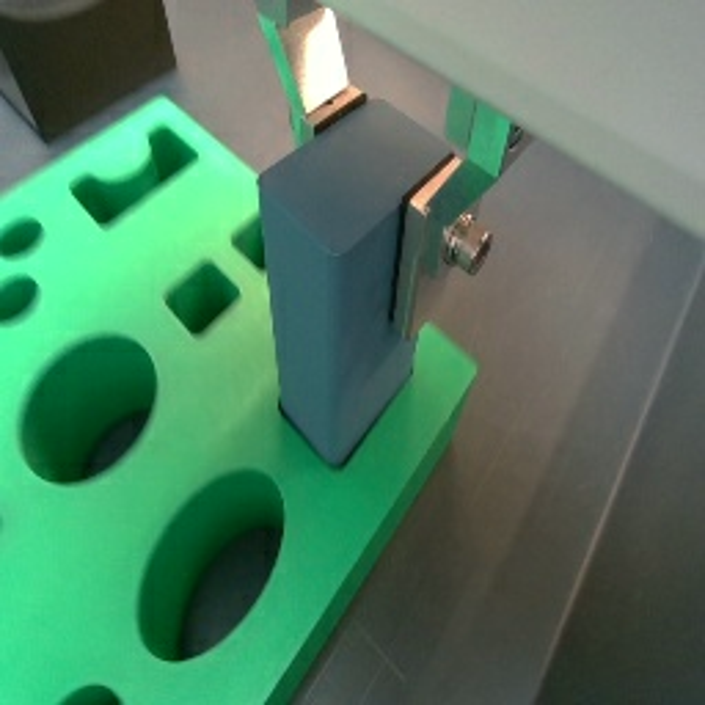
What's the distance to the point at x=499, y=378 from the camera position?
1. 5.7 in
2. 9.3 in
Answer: 2
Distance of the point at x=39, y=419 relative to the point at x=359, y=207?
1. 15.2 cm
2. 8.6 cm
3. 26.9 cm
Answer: 1
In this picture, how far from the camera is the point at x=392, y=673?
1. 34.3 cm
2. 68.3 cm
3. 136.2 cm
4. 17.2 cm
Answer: 4
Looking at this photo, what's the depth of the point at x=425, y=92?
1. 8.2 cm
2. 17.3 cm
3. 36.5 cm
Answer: 3
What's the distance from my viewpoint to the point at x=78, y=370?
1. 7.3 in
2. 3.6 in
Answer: 1
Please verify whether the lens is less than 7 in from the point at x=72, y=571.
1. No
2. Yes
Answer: 2
